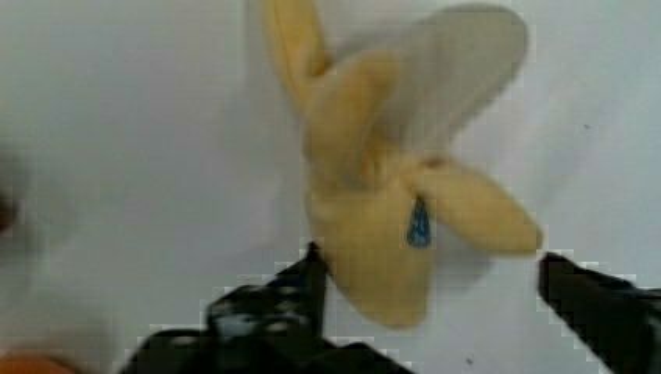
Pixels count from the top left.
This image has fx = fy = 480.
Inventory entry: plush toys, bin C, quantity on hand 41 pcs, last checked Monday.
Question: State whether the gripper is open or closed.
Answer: Open

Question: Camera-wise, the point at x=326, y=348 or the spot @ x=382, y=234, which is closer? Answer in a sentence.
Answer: Of the point at x=326, y=348 and the spot @ x=382, y=234, the one in front from the camera's view is the point at x=326, y=348.

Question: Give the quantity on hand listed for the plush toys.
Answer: 41 pcs

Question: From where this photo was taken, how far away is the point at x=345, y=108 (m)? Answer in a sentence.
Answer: The range from the camera to the point at x=345, y=108 is 0.161 meters.

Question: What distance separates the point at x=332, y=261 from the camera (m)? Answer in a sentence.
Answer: The point at x=332, y=261 sits 0.174 meters from the camera.

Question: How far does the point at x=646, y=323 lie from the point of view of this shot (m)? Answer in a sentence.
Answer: Relative to the camera, the point at x=646, y=323 sits at a depth of 0.114 meters.

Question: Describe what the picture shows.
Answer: A soft yellow toy-like object with a pale rounded flap and a blue teardrop-shaped mark lies on a white surface between two black gripper fingers, with blurry reddish-orange things at the left edge.

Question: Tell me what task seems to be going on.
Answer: The gripper seems to be reaching to pick up a soft yellow toy, or to have just let it go.

